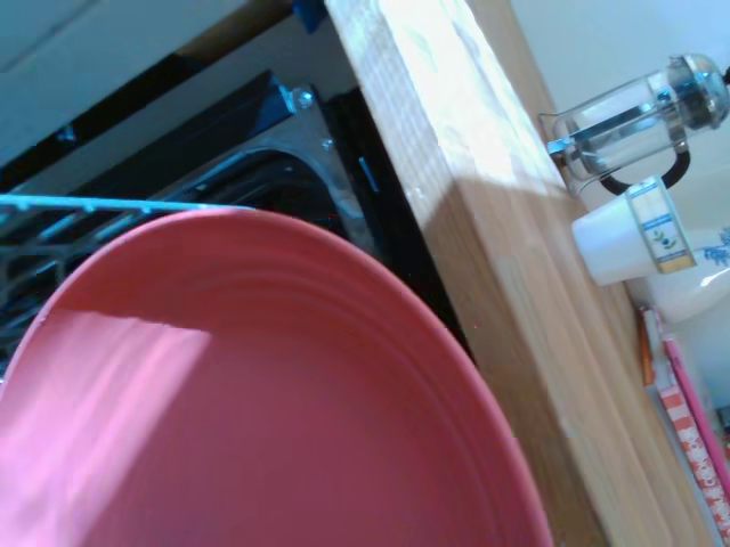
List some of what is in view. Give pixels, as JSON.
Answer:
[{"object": "French press", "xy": [633, 120]}, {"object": "plate", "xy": [251, 400]}, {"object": "small white cup", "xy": [633, 228]}, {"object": "wooden countertop", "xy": [502, 295]}]

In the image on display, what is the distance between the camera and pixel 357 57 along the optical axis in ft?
1.123

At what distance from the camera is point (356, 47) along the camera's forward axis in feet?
1.121

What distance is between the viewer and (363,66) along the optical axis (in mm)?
342
